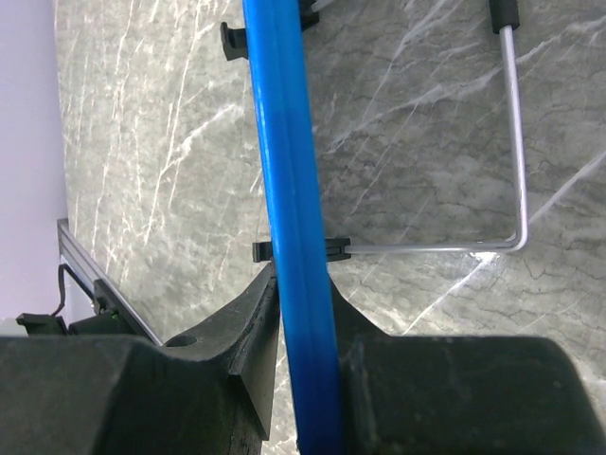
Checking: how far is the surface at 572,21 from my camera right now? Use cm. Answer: 14.7
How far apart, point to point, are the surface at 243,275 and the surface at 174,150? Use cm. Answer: 14.8
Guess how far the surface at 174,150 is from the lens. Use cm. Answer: 37.0
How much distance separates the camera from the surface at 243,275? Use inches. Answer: 12.8
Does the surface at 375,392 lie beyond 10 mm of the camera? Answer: Yes.
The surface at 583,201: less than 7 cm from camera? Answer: No.
